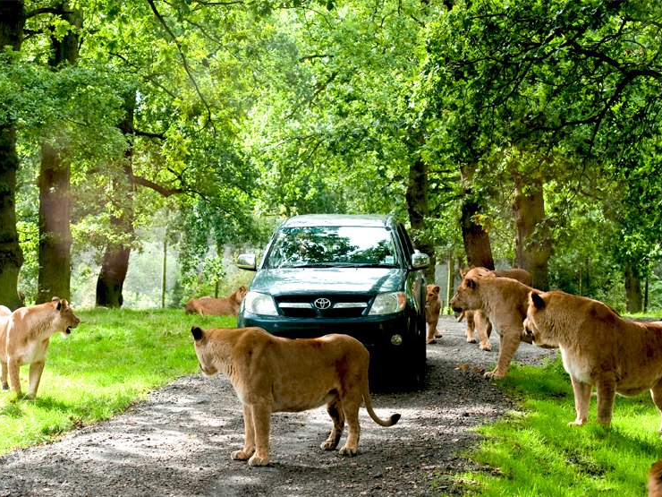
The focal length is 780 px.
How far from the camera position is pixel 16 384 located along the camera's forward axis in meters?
8.08

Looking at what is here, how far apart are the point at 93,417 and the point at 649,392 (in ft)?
21.4

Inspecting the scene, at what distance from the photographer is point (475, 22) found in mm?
10511

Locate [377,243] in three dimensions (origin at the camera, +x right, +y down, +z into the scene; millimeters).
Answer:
(617, -71, 10252)

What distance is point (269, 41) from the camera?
2728 centimetres

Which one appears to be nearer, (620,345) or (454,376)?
(620,345)

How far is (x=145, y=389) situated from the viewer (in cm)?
942

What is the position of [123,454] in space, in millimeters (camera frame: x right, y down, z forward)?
(-1704, 1686, 6336)

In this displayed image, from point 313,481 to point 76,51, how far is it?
56.9ft

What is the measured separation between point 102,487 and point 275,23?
88.5 ft

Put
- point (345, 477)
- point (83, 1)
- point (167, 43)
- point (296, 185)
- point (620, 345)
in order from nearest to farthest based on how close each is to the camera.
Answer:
point (345, 477) → point (620, 345) → point (83, 1) → point (167, 43) → point (296, 185)

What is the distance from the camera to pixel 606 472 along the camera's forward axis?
5.71 metres

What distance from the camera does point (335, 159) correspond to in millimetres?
23619

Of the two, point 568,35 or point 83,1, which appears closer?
point 568,35

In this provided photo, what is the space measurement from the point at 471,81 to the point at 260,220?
81.8 feet

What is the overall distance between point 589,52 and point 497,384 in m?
4.16

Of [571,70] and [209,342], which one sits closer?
[209,342]

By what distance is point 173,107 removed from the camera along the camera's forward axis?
79.1ft

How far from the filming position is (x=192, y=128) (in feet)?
76.7

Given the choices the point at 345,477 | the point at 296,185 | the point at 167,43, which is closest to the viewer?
the point at 345,477

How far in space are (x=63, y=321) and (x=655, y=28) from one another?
1097 centimetres

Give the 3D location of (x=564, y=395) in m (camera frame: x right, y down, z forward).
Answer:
(2.72, 1.72, 9.17)

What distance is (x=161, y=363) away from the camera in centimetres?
1154
